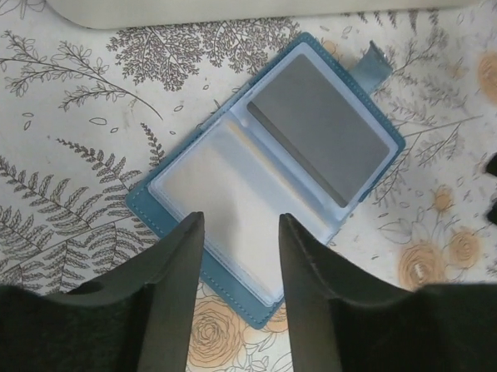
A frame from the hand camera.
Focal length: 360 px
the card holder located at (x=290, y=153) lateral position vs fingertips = right 0.028m
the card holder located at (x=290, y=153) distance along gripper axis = 0.065m
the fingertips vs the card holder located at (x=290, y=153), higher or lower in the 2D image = lower
